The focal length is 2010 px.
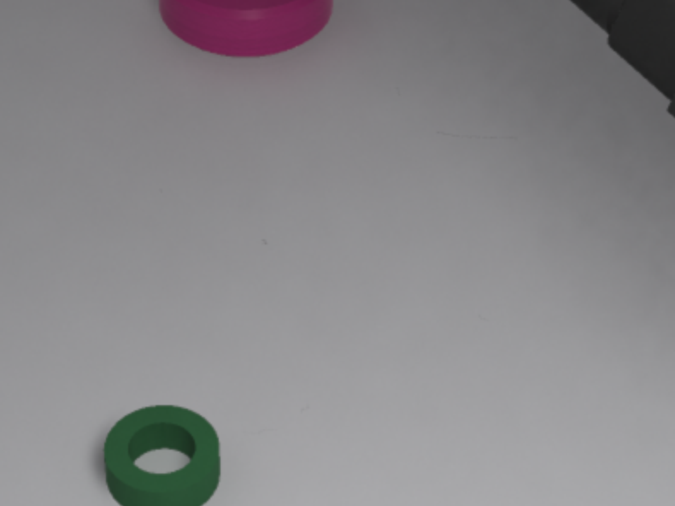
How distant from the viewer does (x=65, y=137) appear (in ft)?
3.750

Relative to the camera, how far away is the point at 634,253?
108.4cm

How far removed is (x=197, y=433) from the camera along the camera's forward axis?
3.136 feet

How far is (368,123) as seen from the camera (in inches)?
45.62

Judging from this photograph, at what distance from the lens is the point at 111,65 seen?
119.3cm

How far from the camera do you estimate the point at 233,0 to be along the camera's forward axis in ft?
3.885
